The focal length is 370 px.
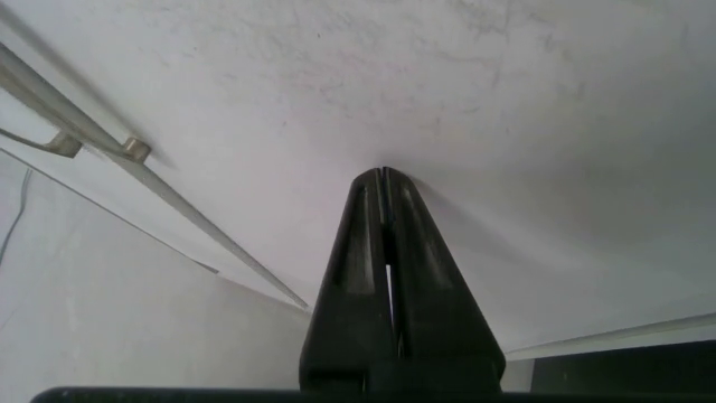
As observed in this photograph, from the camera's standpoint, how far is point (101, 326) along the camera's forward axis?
882 millimetres

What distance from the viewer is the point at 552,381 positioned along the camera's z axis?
0.644 meters

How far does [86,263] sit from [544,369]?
1105mm

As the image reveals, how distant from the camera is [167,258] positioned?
92.5 cm

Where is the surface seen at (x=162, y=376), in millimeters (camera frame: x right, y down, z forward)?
(-432, 401, 818)

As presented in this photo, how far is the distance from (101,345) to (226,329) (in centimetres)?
31.5

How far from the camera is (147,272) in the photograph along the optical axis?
91.8cm

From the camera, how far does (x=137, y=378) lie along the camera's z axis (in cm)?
82.2

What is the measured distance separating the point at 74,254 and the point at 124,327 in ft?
0.893

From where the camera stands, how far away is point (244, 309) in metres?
0.838

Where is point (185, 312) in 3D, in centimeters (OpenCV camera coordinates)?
(-40.1, 27.1, 86.2)

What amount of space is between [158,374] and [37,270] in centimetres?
47.3

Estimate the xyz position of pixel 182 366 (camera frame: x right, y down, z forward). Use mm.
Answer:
(-387, 379, 819)

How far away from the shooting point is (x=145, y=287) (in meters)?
0.903

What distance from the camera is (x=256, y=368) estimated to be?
79.5 cm

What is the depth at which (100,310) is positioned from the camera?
0.897 m

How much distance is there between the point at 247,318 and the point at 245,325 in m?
0.016

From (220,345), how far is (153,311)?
0.196m
